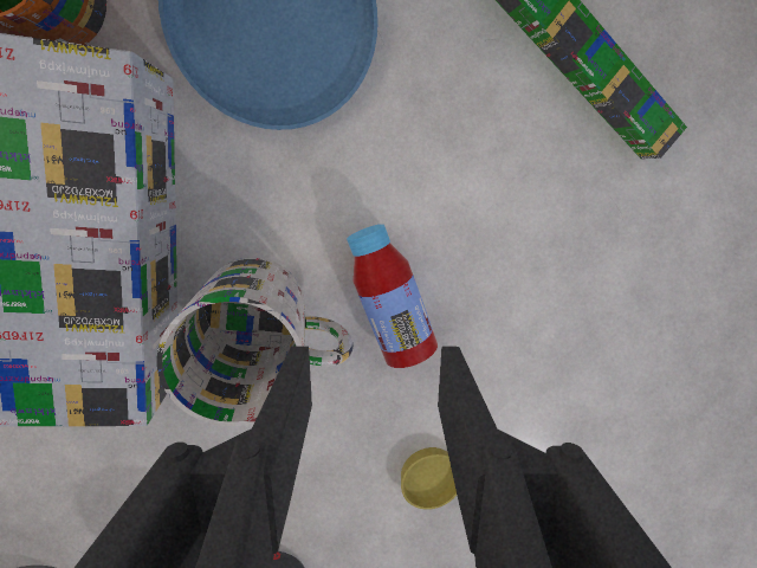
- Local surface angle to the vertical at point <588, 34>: 90 degrees
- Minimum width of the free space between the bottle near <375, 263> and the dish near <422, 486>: 10.7 centimetres
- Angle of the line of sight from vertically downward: 18 degrees
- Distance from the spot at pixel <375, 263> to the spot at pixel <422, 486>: 23.7 centimetres
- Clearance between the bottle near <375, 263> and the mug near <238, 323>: 2.1 centimetres
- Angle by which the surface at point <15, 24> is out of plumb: 1 degree
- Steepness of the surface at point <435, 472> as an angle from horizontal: 0 degrees
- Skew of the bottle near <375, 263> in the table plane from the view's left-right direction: 70 degrees
